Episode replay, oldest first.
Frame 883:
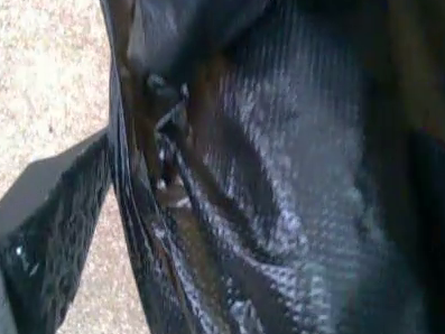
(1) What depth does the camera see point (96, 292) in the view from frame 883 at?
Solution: Point (96, 292) in the view from frame 883 is at a depth of 31.1 centimeters.
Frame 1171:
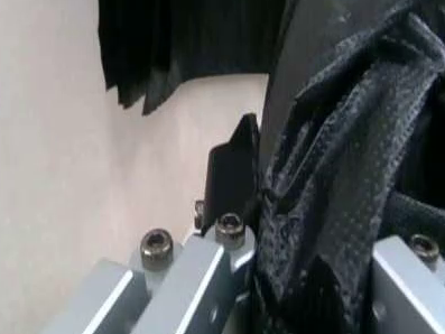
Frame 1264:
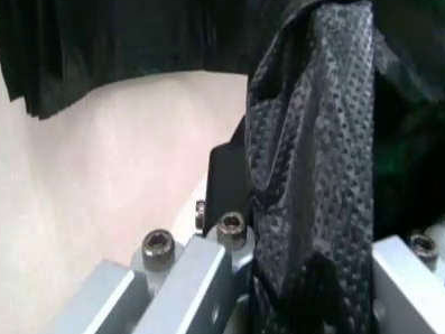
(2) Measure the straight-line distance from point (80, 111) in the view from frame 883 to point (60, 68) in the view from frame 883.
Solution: In the real scene, point (80, 111) in the view from frame 883 and point (60, 68) in the view from frame 883 are separated by 3.6 centimeters, point to point.
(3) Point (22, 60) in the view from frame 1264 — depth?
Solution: Point (22, 60) in the view from frame 1264 is at a depth of 27.9 centimeters.
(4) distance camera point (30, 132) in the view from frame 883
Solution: Looking through the camera, point (30, 132) in the view from frame 883 is about 31.6 centimeters away.
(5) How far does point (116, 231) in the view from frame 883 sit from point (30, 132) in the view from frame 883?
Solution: The straight-line distance between point (30, 132) in the view from frame 883 and point (116, 231) in the view from frame 883 is 9.8 centimeters.
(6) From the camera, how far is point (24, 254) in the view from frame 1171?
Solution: The distance between the camera and point (24, 254) in the view from frame 1171 comes out to 34.8 centimeters.
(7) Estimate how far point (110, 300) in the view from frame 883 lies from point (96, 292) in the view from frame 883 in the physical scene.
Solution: The direct distance between point (96, 292) in the view from frame 883 and point (110, 300) in the view from frame 883 works out to 1.2 centimeters.
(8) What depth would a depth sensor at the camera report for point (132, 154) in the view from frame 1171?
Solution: The camera depth at point (132, 154) in the view from frame 1171 is 37.0 centimeters.
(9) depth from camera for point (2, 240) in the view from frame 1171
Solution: Point (2, 240) in the view from frame 1171 has a depth from the camera of 33.8 centimeters.
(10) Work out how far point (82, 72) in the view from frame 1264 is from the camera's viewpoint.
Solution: Along the camera's viewing axis, point (82, 72) in the view from frame 1264 is 31.9 centimeters out.
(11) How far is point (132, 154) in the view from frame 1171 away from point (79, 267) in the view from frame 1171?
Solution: Between point (132, 154) in the view from frame 1171 and point (79, 267) in the view from frame 1171, the distance is 10.1 centimeters.
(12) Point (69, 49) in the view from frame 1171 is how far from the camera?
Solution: Along the camera's viewing axis, point (69, 49) in the view from frame 1171 is 31.9 centimeters out.
